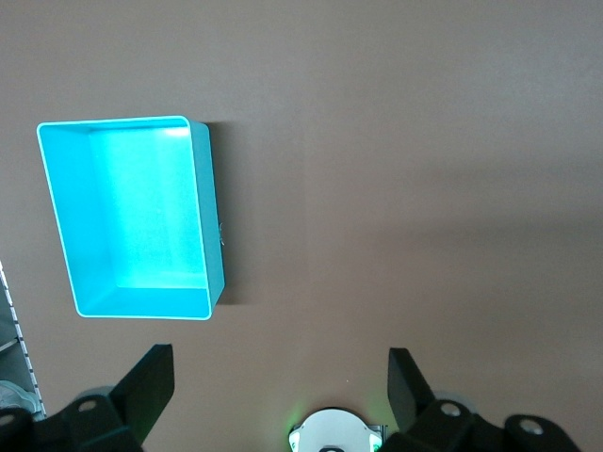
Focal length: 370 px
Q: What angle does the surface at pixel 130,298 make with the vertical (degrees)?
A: 3 deg
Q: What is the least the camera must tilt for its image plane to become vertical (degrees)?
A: 74 deg
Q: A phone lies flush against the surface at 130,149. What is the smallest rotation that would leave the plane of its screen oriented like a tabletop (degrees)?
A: 0 deg
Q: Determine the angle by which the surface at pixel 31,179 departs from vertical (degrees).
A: 90 deg
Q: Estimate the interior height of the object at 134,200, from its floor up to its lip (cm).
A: 9 centimetres
